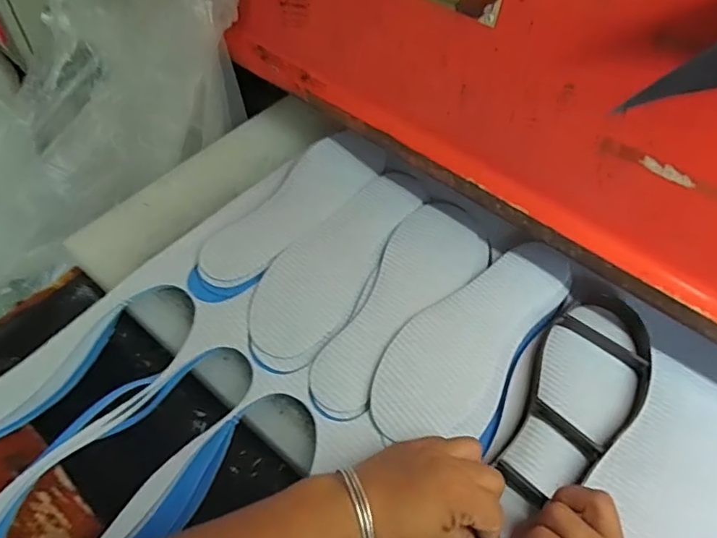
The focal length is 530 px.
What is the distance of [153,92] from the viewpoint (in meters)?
0.590

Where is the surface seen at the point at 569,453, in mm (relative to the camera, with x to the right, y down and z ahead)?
(175, 153, 449)

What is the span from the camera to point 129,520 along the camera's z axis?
0.391 meters

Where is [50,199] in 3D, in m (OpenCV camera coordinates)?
(-0.355, -0.080, 0.599)

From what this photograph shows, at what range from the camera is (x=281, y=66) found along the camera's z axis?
0.628 metres

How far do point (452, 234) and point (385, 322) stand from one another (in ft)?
0.434

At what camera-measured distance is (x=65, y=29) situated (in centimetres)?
65.5

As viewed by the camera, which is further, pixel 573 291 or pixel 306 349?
pixel 573 291

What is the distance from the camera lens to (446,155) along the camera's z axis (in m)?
0.544

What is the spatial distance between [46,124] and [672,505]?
812 mm

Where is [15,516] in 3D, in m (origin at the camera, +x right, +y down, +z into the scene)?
(-0.277, 0.200, 0.418)

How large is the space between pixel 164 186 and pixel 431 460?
1.381 ft

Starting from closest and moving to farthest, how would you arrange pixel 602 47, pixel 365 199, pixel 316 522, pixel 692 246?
pixel 316 522 → pixel 602 47 → pixel 692 246 → pixel 365 199

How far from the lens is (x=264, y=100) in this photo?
71.2cm

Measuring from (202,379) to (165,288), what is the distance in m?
0.100

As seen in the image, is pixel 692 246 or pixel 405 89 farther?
pixel 405 89

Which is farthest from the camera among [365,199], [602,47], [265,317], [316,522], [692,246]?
[365,199]

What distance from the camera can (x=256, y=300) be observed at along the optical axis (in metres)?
0.521

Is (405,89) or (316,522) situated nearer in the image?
(316,522)

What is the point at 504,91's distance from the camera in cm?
47.4

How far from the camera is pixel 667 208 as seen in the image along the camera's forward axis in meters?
0.441

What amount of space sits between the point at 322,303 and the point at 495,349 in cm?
16.8

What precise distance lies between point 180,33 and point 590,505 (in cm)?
58.2
